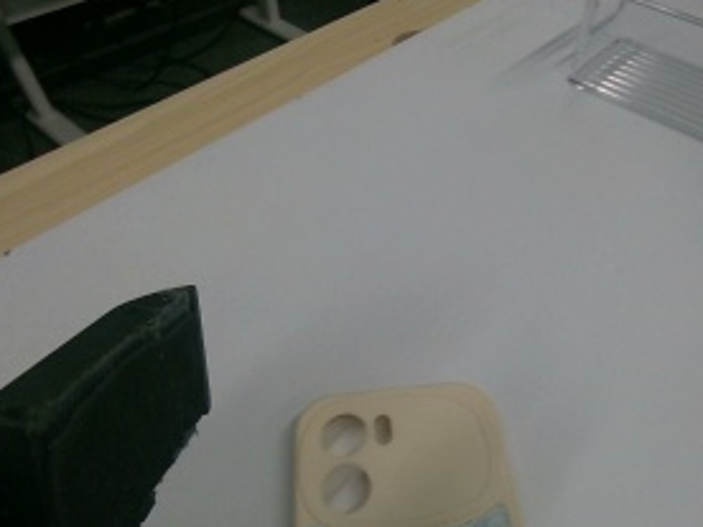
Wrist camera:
1. Could you estimate how far the case at (411, 482) is from the camera in cm? No need to be exact. Leave out the unit.
21
2. What is the distance between the camera and point (472, 82) in cm? No need to be exact. Leave out the unit.
40
3. What's the z-distance of point (110, 487) from the camera in cm? No need to be exact. Leave out the unit.
7
4. What is the direct line distance between the case at (411, 482) and point (271, 316) in cm? No need to be exact. Leave out the unit.
11
5. the camera and point (271, 316) less than 10 cm apart? Yes or no?
No
6. Work out how far point (215, 36) is from the camera's viewpoint. (in cm) No need to be exact. Leave out the unit.
169
